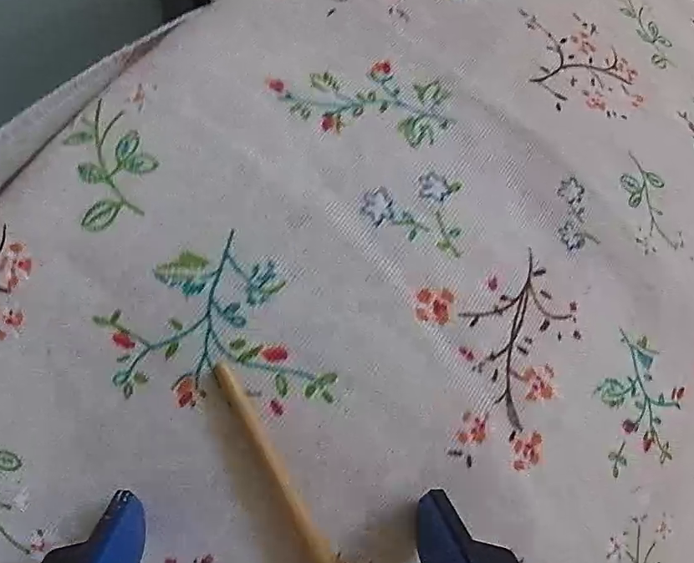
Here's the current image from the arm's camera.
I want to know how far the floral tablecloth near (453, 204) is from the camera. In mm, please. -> 140
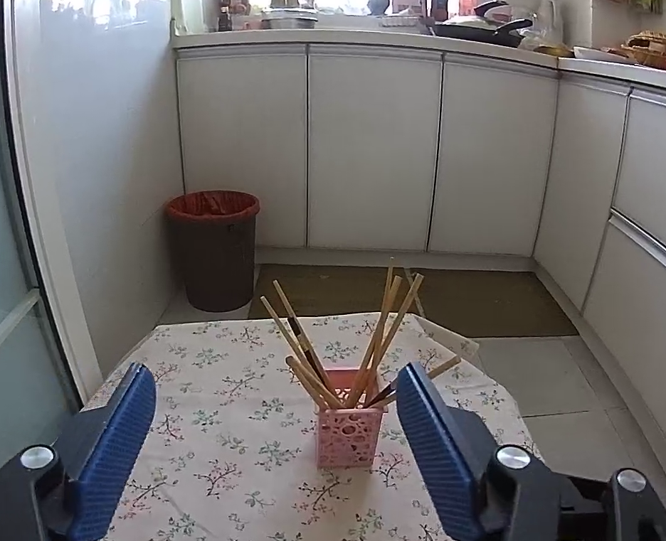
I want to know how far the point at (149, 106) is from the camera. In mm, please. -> 1006
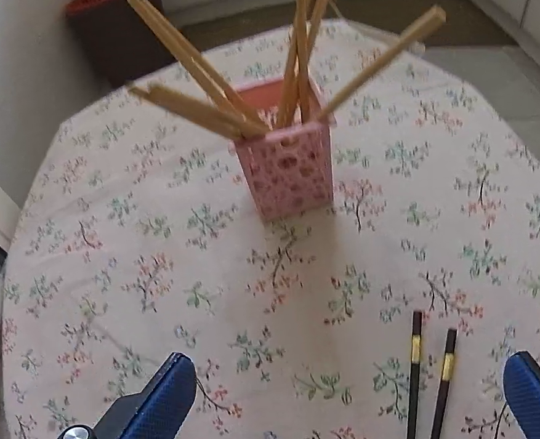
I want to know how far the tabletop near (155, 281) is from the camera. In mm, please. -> 330
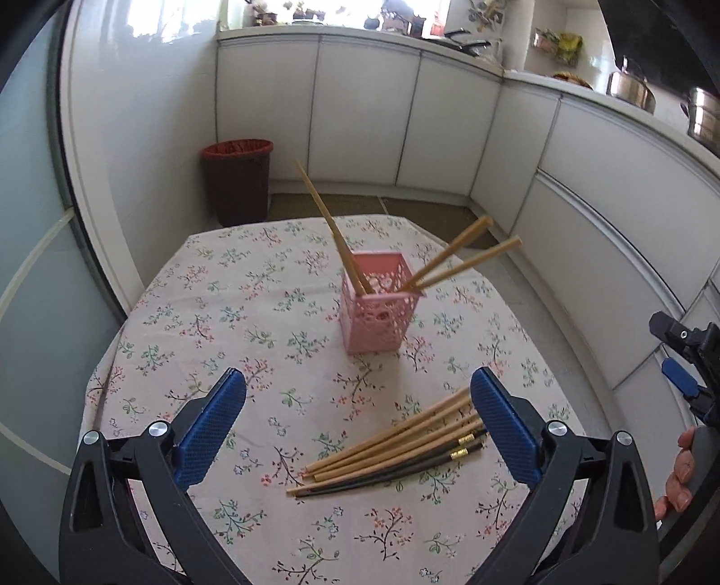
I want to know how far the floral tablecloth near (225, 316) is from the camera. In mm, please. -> 343
